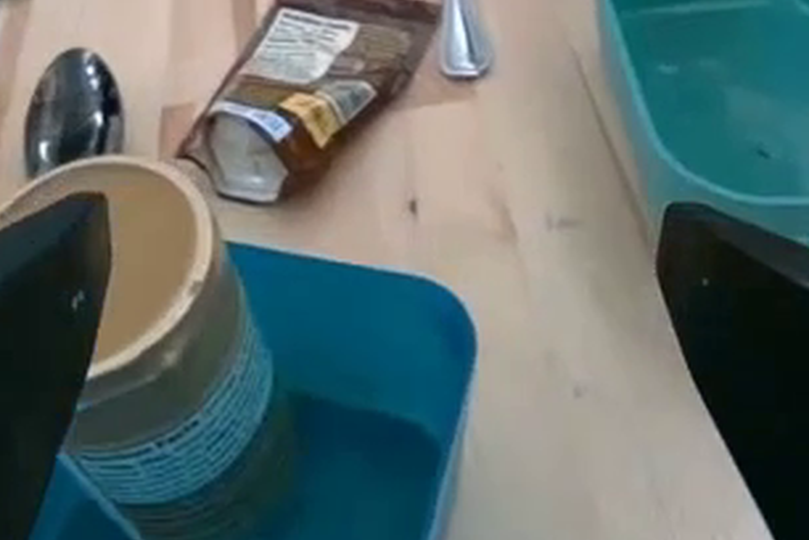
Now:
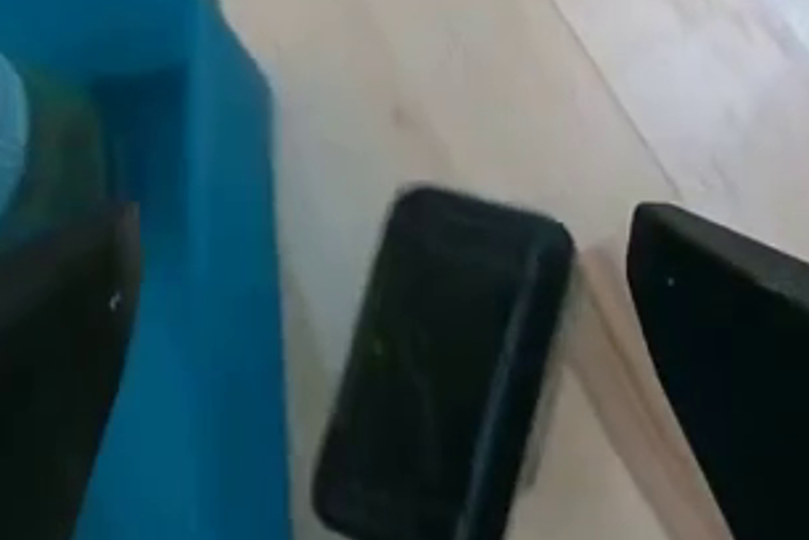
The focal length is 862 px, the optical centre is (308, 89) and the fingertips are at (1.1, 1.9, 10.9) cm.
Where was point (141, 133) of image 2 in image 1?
[319, 466]
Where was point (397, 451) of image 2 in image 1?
out of view
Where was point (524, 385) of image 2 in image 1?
out of view
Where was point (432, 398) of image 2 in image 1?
out of view
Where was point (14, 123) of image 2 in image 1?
[259, 402]
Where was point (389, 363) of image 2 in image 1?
out of view
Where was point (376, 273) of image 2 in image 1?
out of view
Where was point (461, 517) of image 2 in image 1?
out of view
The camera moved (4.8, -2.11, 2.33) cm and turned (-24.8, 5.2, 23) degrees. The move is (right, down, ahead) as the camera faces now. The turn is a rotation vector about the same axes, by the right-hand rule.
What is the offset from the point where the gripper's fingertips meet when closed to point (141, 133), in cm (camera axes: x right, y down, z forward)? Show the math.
Same point in image 1: (319, 466)
Lens distortion: small
Without the rotation = (319, 466) rotated by (24.8, -5.2, -23) degrees = (307, 64)
Shift in x = 307 - 141 = 166 px
Pixels from centre = 307 - 308 = -1 px
Depth = (focal length × move right - pixels from centre × move ahead) / shift = (862 × 4.8 - (-1) × 2.33) / 166 = (4137.6 - (-2.33)) / 166 = 4139.93 / 166 = 24.9 cm
Right of the camera = (x - centre x) × depth / focal length = (141 - 308) × 24.9 / 862 = -4.8 cm
Down from the camera = (y - centre y) × depth / focal length = (133 - 89) × 24.9 / 862 = 1.3 cm
From the fingertips = (right, down, depth) - fingertips = (-4.8, 1.3, 24.9) - (1.1, 1.9, 10.9) = (-5.9, -0.6, 14.0) cm
Is that point where the fingertips would close? no
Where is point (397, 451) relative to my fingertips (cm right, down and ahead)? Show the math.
Same point in image 1: out of view, so can't triangulate
Depth ≈ 13.4 cm
Right of the camera = (x - centre x) × depth / focal length = (397 - 308) × 13.4 / 862 = 1.4 cm
Down from the camera = (y - centre y) × depth / focal length = (451 - 89) × 13.4 / 862 = 5.6 cm
From the fingertips = (right, down, depth) - fingertips = (1.4, 5.6, 13.4) - (1.1, 1.9, 10.9) = (0.3, 3.7, 2.5) cm
Is that point where the fingertips would close? no
